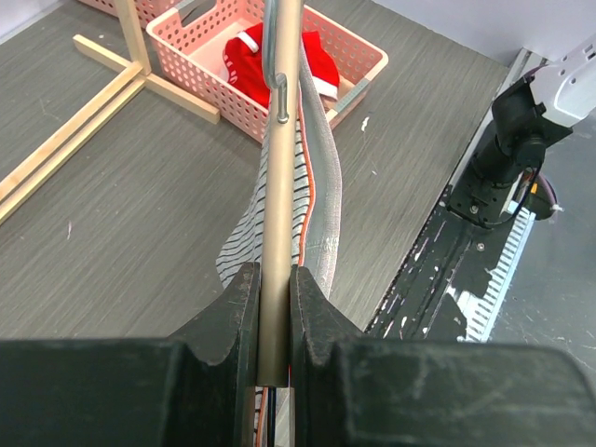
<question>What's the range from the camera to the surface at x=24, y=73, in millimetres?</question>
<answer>~596 mm</answer>
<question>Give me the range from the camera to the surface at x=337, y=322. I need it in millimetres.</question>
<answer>~91 mm</answer>
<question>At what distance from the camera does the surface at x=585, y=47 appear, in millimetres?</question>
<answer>~438 mm</answer>
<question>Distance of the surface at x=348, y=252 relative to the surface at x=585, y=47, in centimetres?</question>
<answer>~33.9 cm</answer>
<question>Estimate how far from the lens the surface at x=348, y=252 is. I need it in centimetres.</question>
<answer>~53.3 cm</answer>
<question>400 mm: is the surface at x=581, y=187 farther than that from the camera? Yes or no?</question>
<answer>Yes</answer>
